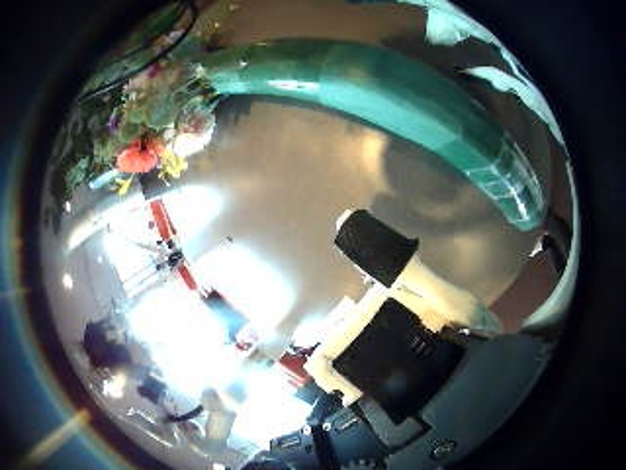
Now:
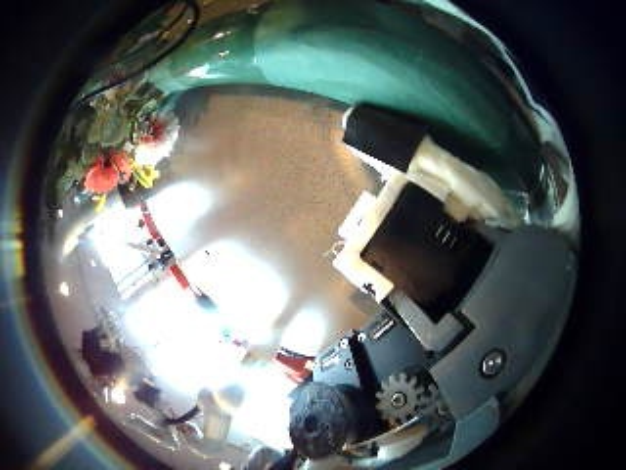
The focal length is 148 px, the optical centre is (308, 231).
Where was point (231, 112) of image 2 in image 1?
[268, 119]
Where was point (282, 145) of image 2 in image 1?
[312, 147]
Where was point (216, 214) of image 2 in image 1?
[244, 205]
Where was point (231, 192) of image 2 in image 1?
[263, 185]
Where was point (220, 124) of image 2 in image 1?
[256, 128]
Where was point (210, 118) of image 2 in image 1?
[246, 122]
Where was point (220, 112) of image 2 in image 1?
[257, 118]
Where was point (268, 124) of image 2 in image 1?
[302, 131]
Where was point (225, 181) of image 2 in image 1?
[258, 175]
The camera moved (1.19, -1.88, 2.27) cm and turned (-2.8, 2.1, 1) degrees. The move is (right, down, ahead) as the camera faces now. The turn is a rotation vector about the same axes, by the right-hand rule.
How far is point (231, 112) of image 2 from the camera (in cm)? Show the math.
In image 1: (268, 119)
Lens distortion: too large to triangulate
Depth ≈ 7.2 cm
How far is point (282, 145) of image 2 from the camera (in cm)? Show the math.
In image 1: (312, 147)
Lens distortion: too large to triangulate
Depth ≈ 7.0 cm
